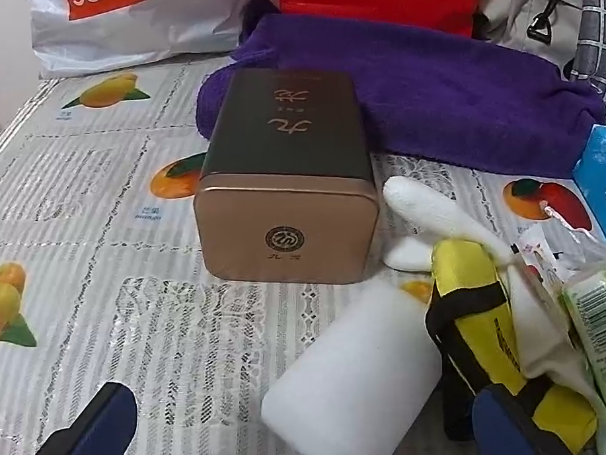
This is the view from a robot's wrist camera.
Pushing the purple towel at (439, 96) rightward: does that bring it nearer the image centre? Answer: No
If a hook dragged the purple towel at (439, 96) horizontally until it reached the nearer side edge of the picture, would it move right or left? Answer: Right
